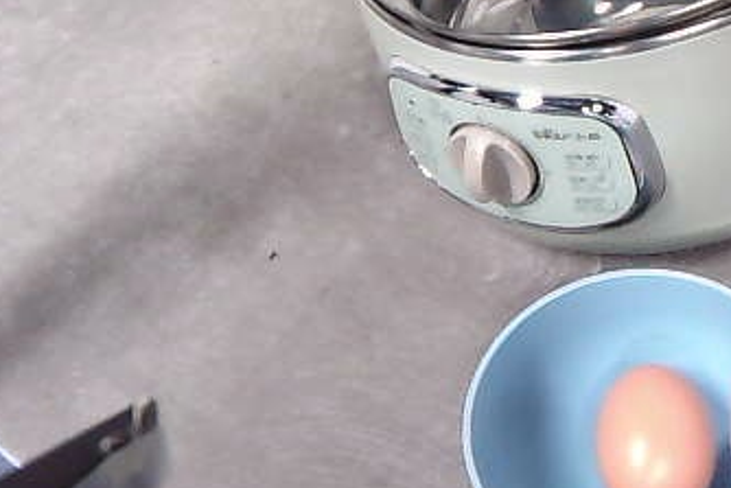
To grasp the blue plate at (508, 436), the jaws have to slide right.
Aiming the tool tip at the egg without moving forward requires 7.1 cm right and 12.4 cm down.
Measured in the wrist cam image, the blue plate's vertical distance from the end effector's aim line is 13.3 cm down.
